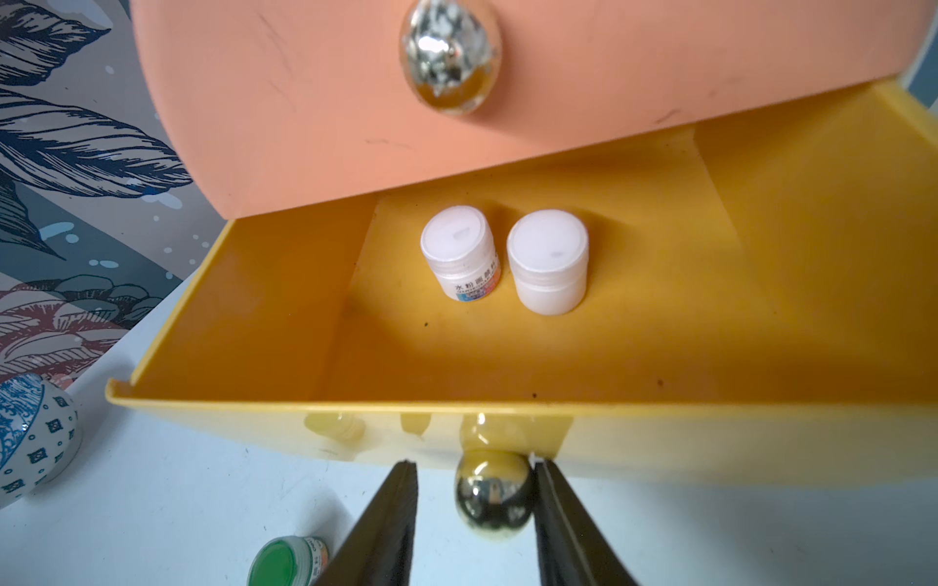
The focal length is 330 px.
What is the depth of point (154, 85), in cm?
8.6
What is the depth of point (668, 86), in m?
0.08
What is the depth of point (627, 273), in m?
0.14
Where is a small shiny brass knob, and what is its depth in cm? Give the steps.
Location: (451, 37)
Opposite edges: (399, 57), (501, 57)
Size in the image = 501 − 399 = 102 px
True size ≈ 2.1 cm
Distance from the camera = focal length × true size / size in the image = 330 × 2.1 / 102 = 6.8 cm
